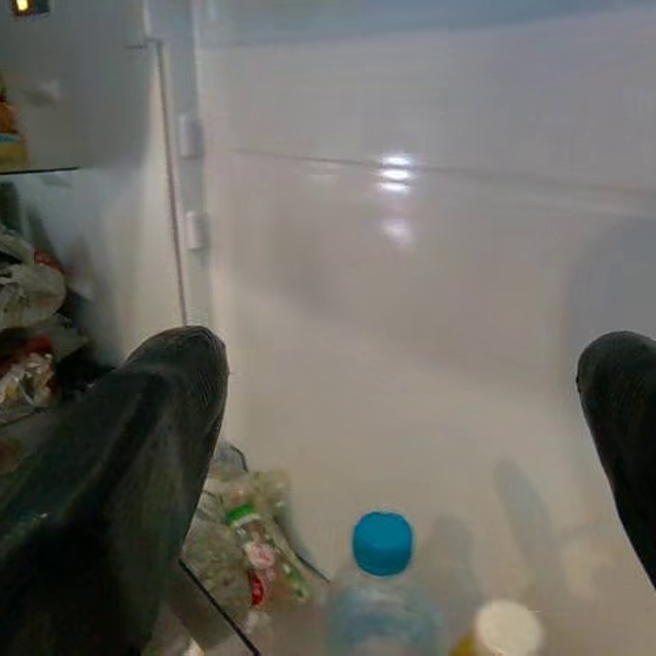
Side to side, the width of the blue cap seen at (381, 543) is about 0.030 metres.
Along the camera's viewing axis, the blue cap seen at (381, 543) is 0.262 metres out.
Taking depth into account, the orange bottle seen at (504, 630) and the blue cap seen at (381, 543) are 0.064 metres apart.
